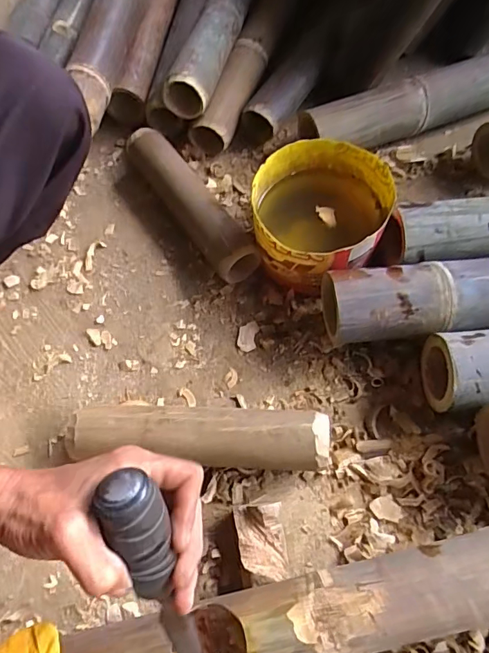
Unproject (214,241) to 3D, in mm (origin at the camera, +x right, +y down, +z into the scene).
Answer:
(-34, -96, 529)

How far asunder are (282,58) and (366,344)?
396 millimetres

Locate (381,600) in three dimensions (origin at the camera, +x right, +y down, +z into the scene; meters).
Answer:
(0.101, 0.202, 0.344)

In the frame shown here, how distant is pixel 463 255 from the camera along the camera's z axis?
48.5cm

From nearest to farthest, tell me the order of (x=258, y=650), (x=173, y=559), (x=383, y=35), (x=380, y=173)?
(x=173, y=559) < (x=258, y=650) < (x=380, y=173) < (x=383, y=35)

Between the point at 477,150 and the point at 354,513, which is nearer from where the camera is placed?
the point at 354,513

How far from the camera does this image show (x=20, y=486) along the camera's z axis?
26.3 cm

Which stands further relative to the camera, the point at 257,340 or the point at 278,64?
the point at 278,64

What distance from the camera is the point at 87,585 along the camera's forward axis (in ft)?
0.774

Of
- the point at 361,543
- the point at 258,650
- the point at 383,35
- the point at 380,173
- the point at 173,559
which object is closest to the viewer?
the point at 173,559

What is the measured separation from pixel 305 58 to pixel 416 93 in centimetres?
15.1

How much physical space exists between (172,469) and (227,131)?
46.2 centimetres

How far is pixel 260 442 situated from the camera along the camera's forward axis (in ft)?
1.382

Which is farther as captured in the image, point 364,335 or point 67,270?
point 67,270

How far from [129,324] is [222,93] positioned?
12.17 inches

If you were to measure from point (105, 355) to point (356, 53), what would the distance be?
485 millimetres

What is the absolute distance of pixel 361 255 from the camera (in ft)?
1.592

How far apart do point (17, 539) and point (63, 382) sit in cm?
28.8

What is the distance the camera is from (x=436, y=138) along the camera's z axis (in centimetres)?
61.8

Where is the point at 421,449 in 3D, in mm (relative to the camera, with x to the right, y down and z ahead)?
(178, 124, 470)

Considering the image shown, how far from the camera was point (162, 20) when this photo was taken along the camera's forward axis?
65.1cm

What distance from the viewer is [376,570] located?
1.186 feet

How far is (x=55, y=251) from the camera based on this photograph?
0.589 meters
